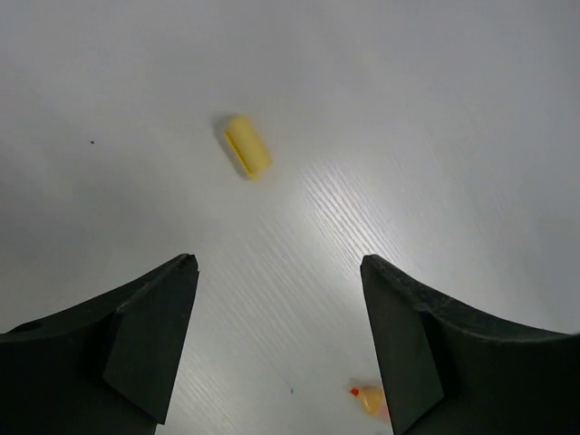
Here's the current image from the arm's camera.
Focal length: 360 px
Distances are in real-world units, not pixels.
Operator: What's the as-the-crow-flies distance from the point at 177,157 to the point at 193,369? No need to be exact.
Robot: 16 centimetres.
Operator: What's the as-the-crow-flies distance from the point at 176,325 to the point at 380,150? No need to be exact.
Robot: 22 centimetres.
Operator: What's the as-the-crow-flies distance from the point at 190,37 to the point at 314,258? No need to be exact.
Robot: 18 centimetres.
